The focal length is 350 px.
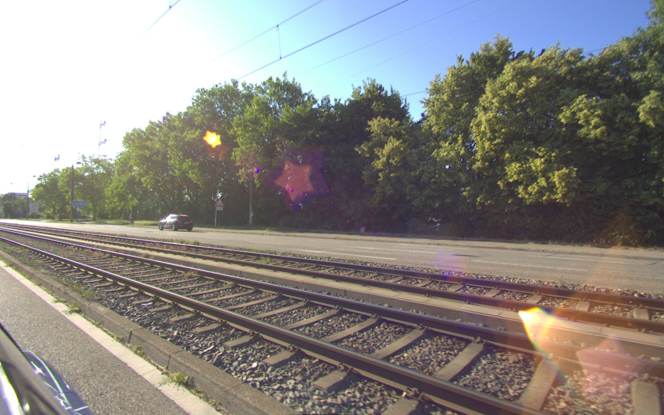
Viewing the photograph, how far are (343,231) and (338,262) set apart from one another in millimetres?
18997

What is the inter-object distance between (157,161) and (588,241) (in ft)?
160

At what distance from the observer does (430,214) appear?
75.4 feet

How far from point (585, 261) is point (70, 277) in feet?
51.6

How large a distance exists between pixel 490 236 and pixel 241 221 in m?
29.2

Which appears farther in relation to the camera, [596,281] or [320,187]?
[320,187]

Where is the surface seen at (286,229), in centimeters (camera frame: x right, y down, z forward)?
(-390, 213, 3349)

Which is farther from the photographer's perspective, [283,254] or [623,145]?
[623,145]

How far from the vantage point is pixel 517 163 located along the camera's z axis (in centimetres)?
1923

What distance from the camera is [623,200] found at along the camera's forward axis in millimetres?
16158

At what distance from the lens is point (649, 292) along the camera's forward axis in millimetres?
6734

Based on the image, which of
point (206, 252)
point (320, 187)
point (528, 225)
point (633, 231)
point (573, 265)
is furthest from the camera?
point (320, 187)

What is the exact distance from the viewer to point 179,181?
142 feet

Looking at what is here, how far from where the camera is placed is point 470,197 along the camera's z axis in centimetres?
2014

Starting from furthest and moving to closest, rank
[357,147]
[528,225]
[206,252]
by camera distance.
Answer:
1. [357,147]
2. [528,225]
3. [206,252]

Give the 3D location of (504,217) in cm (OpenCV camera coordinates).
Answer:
(1003, 61, 1950)

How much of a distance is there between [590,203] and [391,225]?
473 inches

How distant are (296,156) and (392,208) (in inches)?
385

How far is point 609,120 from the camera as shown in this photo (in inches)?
670

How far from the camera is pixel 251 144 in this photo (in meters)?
33.1

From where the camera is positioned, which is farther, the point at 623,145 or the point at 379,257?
the point at 623,145

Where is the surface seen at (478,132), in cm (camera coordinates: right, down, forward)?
(891, -423, 2032)

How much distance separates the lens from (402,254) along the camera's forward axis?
1431 cm
